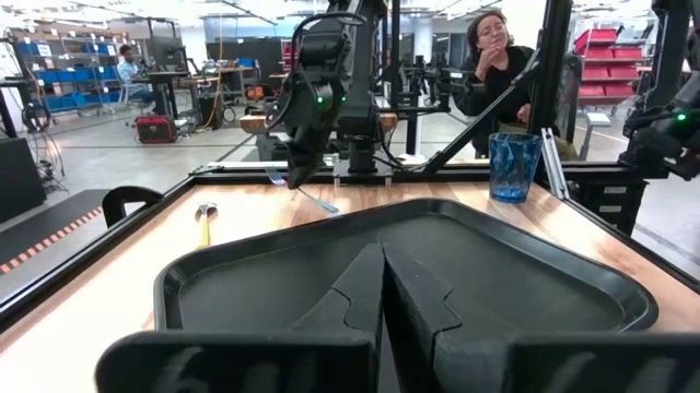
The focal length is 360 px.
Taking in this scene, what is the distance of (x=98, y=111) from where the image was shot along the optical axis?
17.895 ft

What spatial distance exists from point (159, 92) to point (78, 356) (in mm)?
5435

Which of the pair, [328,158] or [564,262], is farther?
[328,158]

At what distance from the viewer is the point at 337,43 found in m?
0.531

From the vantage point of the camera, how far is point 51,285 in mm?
410

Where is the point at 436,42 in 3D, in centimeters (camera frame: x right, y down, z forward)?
(105.4, -196.3, 439.7)

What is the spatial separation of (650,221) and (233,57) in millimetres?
5148

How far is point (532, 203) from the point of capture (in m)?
0.642

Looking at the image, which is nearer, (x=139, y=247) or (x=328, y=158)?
(x=139, y=247)

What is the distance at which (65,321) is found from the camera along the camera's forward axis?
36.1cm

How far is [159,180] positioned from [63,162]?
64.51 inches

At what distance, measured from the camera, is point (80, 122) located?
532.6cm

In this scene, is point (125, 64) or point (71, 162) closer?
point (71, 162)

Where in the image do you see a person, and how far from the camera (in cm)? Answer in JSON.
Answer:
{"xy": [498, 59], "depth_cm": 151.2}

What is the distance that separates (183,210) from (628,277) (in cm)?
66.1

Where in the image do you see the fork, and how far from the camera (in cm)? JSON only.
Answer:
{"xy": [315, 199], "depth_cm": 67.7}

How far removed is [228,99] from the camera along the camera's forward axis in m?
5.351

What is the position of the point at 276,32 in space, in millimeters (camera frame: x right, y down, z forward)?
(-1087, -2380, 5016)

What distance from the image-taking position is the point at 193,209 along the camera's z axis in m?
0.648
